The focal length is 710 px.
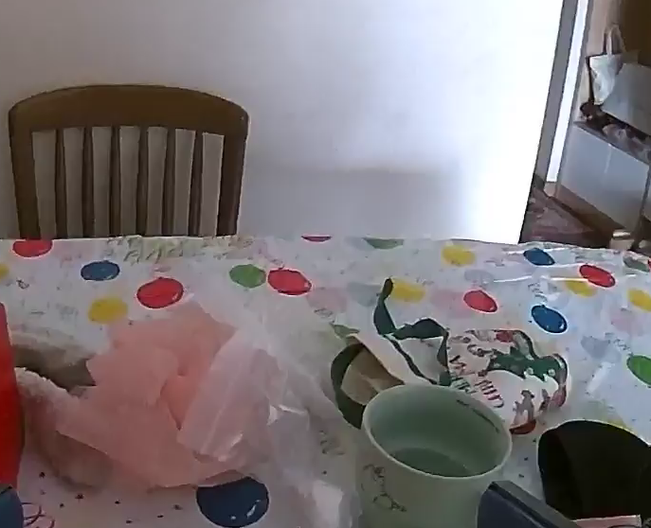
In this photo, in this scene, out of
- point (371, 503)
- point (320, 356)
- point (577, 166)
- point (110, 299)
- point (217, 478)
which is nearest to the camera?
point (371, 503)

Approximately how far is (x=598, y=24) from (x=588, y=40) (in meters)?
0.092

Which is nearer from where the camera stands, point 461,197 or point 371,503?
point 371,503

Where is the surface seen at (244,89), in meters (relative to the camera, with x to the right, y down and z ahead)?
(-0.150, -0.338, 1.338)

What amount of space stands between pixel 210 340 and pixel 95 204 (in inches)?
38.72

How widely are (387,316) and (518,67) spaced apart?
1.037m

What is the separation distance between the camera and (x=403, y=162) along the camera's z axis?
1.502 m

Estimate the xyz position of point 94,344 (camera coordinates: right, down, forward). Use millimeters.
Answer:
(-184, 64, 545)

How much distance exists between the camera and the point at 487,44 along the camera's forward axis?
1.430m

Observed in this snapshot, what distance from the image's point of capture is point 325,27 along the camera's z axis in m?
1.325

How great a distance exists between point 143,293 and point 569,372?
15.09 inches

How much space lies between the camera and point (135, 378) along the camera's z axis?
1.249 feet

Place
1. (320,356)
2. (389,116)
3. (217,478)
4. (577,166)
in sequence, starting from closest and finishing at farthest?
1. (217,478)
2. (320,356)
3. (389,116)
4. (577,166)

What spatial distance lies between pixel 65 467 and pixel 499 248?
0.562 meters

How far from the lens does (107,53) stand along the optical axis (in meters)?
1.227

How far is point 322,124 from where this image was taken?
141.6 cm

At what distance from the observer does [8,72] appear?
1.181 meters

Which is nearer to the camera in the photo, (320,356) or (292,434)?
(292,434)

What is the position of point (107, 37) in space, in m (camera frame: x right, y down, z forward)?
(-0.390, -0.422, 1.214)

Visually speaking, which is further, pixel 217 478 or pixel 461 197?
pixel 461 197

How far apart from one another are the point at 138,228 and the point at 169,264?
2.265 feet

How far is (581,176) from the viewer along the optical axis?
3070 millimetres

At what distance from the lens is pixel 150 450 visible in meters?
0.367
